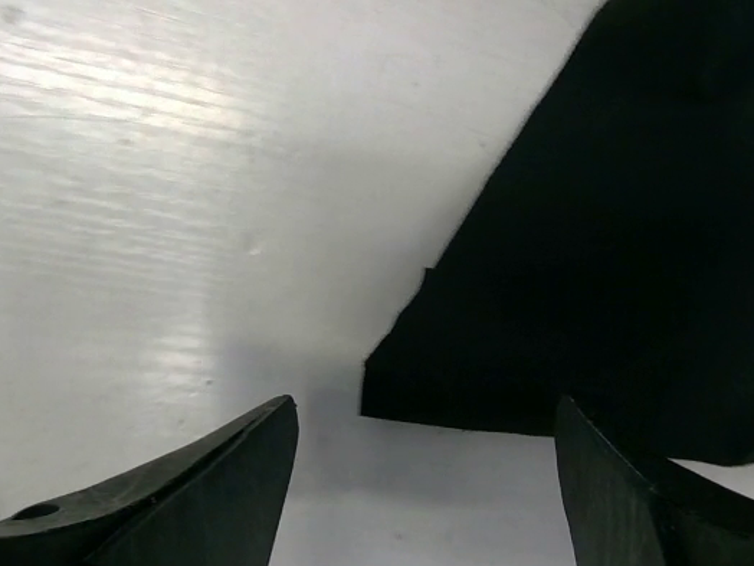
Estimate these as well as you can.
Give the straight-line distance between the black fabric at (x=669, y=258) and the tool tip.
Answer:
Approximately 91 millimeters
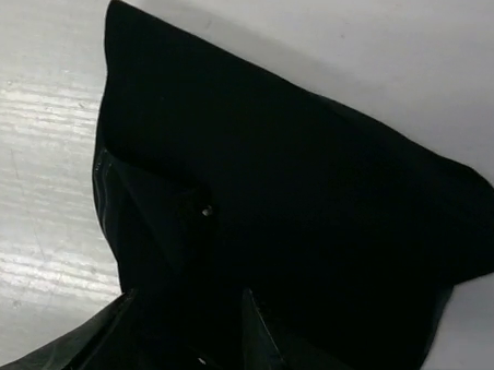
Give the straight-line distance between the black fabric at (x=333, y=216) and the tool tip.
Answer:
Approximately 64 millimeters
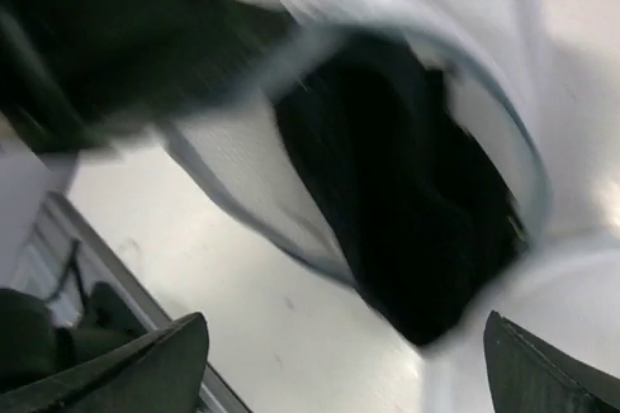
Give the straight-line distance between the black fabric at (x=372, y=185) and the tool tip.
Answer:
Approximately 73 millimeters
